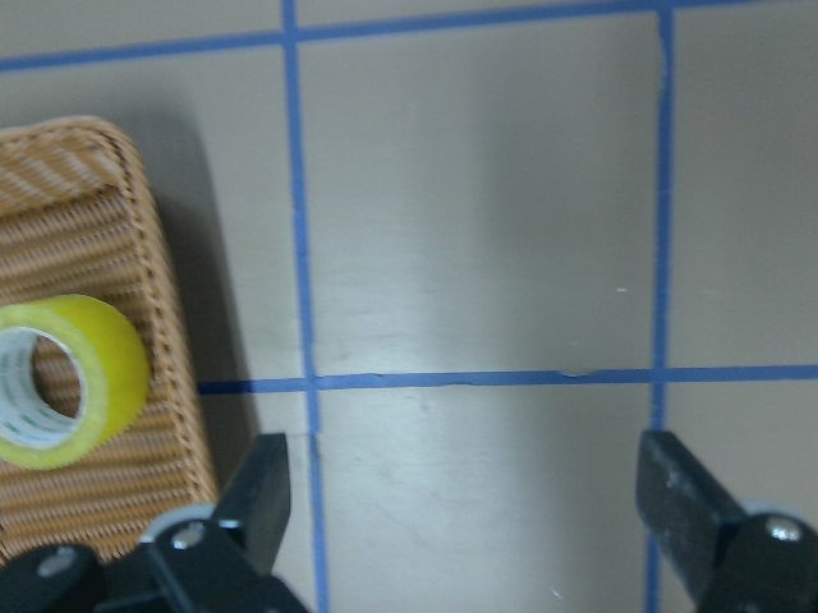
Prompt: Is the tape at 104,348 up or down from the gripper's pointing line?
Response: down

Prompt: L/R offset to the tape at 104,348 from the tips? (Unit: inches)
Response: left 8.6 inches

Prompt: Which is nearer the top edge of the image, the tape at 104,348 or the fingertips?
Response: the tape at 104,348

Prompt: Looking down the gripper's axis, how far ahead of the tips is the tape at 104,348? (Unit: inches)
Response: 8.5 inches

